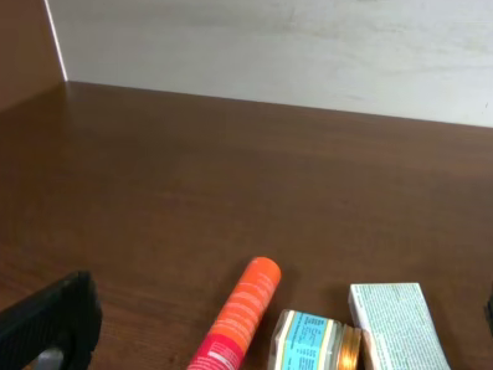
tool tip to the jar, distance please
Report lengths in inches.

6.5

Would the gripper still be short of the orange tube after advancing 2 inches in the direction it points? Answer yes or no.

yes

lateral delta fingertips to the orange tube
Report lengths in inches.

left: 1.7

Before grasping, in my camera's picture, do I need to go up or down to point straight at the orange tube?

down

